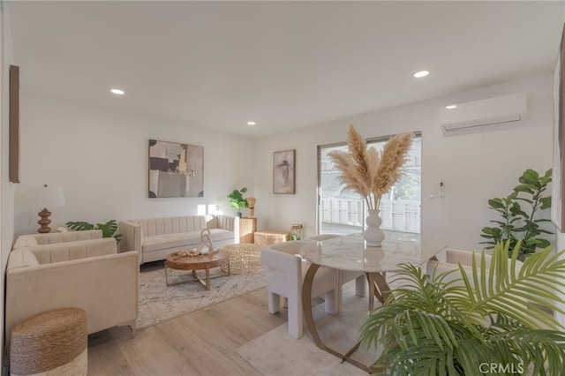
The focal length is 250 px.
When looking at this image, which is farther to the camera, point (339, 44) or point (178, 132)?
point (178, 132)

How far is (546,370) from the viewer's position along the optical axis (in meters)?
0.72

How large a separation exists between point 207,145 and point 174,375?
4.44 m

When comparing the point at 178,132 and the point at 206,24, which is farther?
the point at 178,132

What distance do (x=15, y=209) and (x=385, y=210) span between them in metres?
5.48

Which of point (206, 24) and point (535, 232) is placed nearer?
point (206, 24)

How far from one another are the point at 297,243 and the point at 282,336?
0.86 m

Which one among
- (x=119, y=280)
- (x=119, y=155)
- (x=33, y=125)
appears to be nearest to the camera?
(x=119, y=280)

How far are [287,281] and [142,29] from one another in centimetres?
243

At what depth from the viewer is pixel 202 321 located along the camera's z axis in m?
2.46

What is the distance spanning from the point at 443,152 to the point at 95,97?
16.6 ft

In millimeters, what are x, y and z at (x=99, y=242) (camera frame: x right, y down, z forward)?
(-2087, 619, 2865)

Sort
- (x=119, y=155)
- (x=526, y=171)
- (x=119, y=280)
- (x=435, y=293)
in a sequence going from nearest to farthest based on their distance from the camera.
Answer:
(x=435, y=293), (x=119, y=280), (x=526, y=171), (x=119, y=155)

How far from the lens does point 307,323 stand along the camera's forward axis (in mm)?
2105

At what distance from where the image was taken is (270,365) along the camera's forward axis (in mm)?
1835

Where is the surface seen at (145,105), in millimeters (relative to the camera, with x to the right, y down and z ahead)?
(-2176, -1308, 3986)

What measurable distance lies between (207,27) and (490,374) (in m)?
2.55

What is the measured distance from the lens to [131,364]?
72.7 inches

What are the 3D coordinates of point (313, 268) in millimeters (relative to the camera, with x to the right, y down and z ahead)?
(256, 659, 2051)

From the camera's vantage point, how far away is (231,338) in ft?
7.15

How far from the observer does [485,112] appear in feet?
9.93

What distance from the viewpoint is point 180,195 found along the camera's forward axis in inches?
196

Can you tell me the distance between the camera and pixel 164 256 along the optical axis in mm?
4047
